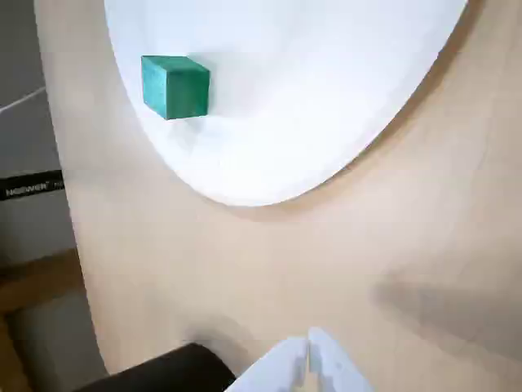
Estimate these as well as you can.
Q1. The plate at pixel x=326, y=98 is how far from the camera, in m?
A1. 0.099 metres, roughly.

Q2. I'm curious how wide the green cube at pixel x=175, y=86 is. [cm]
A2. About 3.0 centimetres, judging by the image.

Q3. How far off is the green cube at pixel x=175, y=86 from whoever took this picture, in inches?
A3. I'd estimate 4.8 inches.

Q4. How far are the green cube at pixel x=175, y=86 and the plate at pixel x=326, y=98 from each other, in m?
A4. approx 0.064 metres

